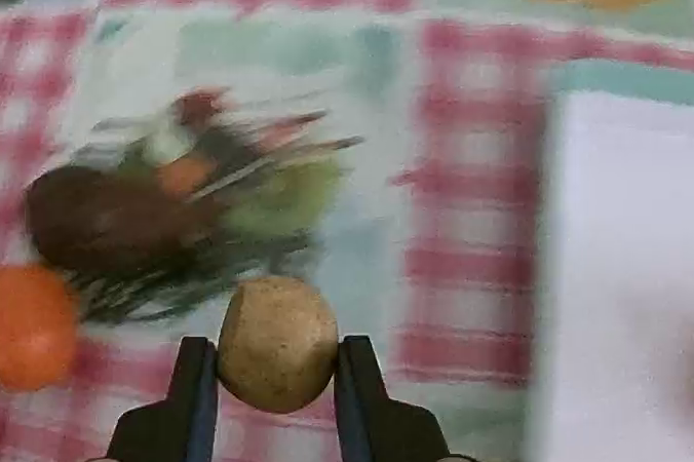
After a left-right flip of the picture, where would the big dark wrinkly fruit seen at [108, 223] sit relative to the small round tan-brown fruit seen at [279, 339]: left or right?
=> right
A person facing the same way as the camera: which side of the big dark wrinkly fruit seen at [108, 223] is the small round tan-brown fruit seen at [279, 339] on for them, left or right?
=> right
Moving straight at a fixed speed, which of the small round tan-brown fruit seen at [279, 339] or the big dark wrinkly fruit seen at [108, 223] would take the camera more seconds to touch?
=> the big dark wrinkly fruit
